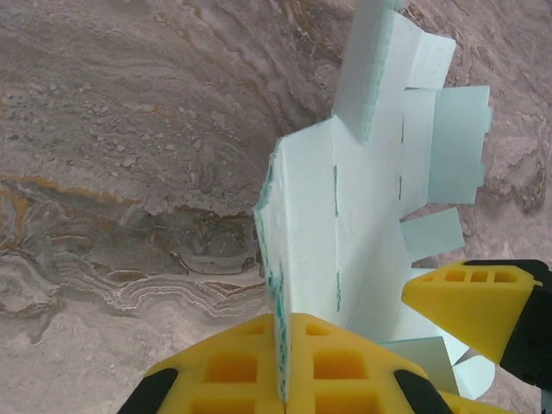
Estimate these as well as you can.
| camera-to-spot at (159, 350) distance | 165 millimeters |
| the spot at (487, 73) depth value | 405 millimeters |
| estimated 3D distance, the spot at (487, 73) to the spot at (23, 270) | 483 millimeters |
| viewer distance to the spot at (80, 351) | 147 millimeters |
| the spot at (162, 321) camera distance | 167 millimeters |
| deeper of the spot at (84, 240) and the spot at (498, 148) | the spot at (498, 148) |
